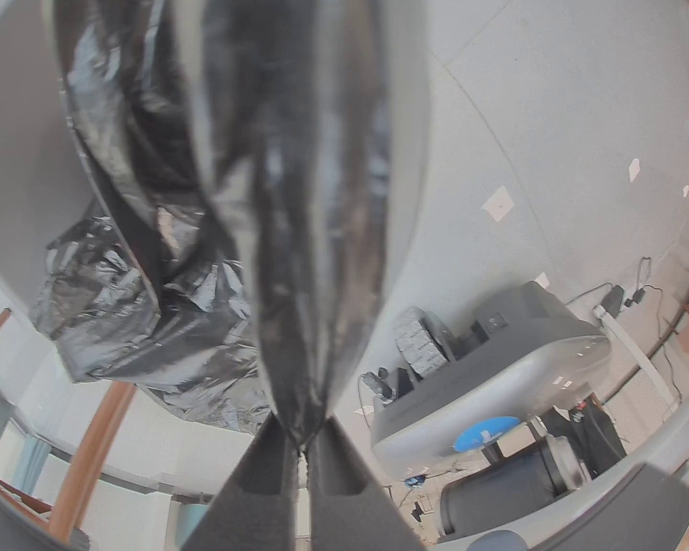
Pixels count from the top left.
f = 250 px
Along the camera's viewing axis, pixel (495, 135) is 31 centimeters out.
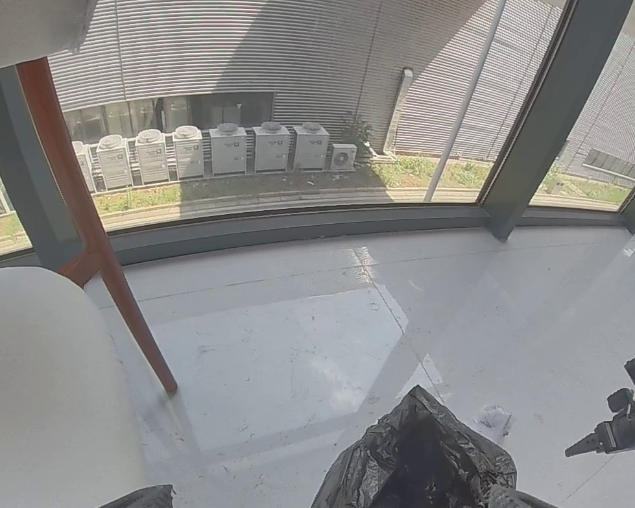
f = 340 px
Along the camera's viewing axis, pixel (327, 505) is 32 centimeters out.
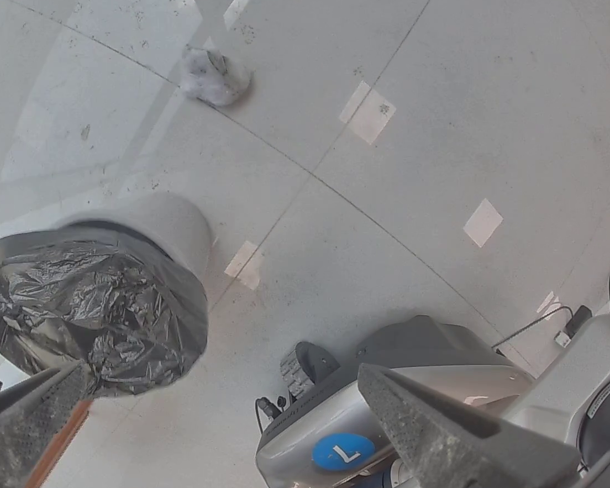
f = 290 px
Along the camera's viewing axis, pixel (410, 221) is 57 centimeters out.
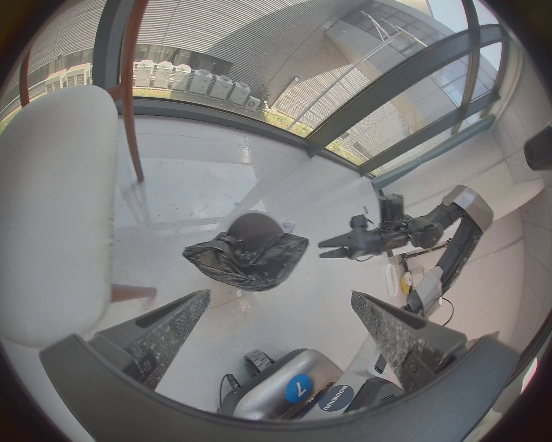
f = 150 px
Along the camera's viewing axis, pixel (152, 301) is 36 centimeters out.
